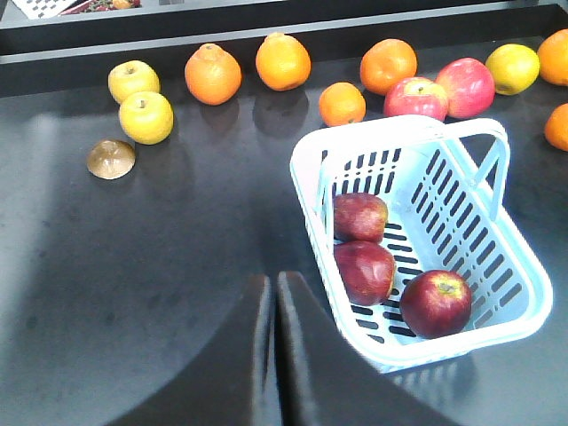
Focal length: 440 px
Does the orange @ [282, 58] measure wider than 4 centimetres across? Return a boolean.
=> true
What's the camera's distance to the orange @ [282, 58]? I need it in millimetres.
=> Its depth is about 722 millimetres.
